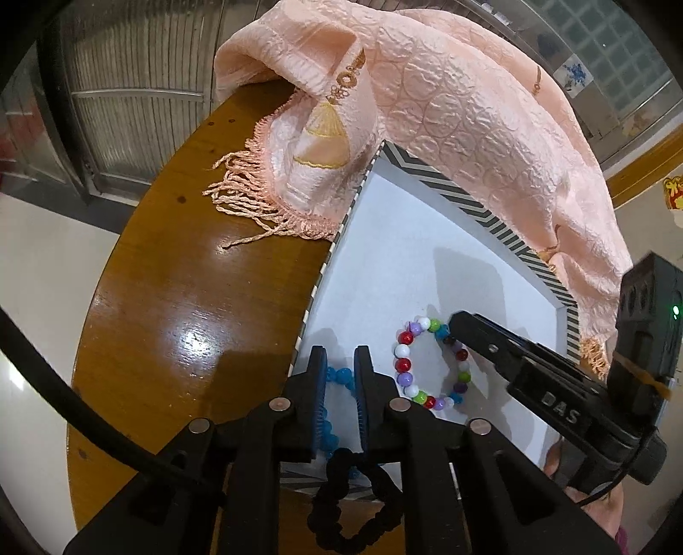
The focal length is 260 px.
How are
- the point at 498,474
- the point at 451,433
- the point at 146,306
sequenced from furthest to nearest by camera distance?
the point at 146,306 → the point at 451,433 → the point at 498,474

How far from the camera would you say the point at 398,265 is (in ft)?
0.612

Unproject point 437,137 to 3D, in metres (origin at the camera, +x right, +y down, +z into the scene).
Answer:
(0.083, -0.129, 0.191)

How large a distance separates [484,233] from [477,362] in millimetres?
120

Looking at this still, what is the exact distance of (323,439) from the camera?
0.128m

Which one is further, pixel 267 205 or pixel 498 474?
pixel 267 205

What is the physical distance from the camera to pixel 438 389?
17.0 cm

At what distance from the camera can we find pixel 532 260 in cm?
22.5

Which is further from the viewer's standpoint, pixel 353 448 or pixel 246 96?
pixel 246 96

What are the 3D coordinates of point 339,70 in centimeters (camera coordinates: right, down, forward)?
(-0.2, -13.1, 12.0)

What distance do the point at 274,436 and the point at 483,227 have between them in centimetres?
23.5

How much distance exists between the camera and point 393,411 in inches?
2.88

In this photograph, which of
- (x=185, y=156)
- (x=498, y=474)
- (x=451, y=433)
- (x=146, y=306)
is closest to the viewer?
(x=498, y=474)

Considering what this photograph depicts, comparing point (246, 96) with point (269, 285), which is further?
point (246, 96)

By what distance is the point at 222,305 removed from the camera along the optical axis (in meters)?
0.141

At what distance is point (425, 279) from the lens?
0.632 feet

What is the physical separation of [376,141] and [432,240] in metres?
0.092

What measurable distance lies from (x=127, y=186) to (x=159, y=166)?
0.855 feet

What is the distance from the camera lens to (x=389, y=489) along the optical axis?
107 millimetres

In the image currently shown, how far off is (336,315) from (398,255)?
0.221 ft

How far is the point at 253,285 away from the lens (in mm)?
152

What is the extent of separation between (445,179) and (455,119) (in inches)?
2.13

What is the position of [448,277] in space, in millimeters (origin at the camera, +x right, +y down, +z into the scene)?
(86, -7, 202)
